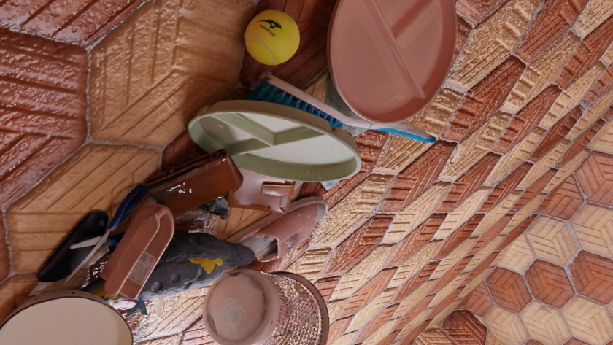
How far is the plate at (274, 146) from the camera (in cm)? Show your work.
Opposite edges: (190, 121), (361, 163)
Actual span across the line of sight ≈ 22.8 cm
Span in pixels = √((361 − 190)² + (163 − 121)²) = 176 px
Focal length ≈ 670 px
Distance = focal length × actual span / span in pixels = 670 × 22.8 / 176 = 86.8 cm
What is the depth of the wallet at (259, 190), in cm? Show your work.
Opposite edges: (231, 192), (288, 206)
Actual span across the line of sight ≈ 9.0 cm
Span in pixels = √((288 − 231)² + (206 − 192)²) = 59 px
Distance = focal length × actual span / span in pixels = 670 × 9.0 / 59 = 102.2 cm
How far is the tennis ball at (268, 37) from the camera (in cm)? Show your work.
Opposite edges: (244, 36), (300, 36)
Actual span across the line of sight ≈ 6.8 cm
Span in pixels = 300 − 244 = 56 px
Distance = focal length × actual span / span in pixels = 670 × 6.8 / 56 = 81.4 cm
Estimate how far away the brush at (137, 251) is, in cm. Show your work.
Opposite edges: (164, 205), (112, 298)
Actual span across the line of sight ≈ 14.8 cm
Span in pixels = √((164 − 112)² + (298 − 205)²) = 107 px
Distance = focal length × actual span / span in pixels = 670 × 14.8 / 107 = 92.7 cm
